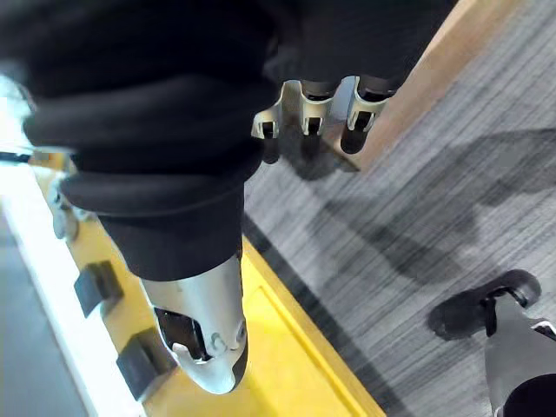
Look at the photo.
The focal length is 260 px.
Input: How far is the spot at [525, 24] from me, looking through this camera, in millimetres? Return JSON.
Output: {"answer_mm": 463}
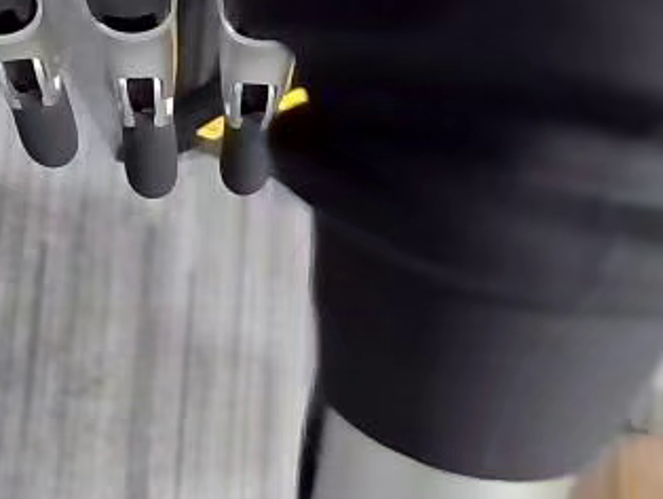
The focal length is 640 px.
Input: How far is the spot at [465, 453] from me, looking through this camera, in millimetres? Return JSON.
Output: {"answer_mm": 76}
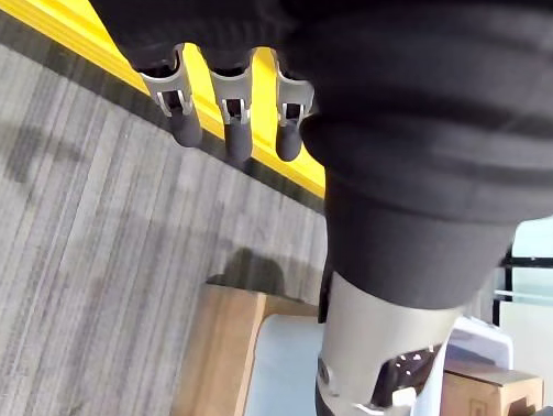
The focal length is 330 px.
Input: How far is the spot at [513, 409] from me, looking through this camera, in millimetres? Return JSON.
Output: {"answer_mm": 321}
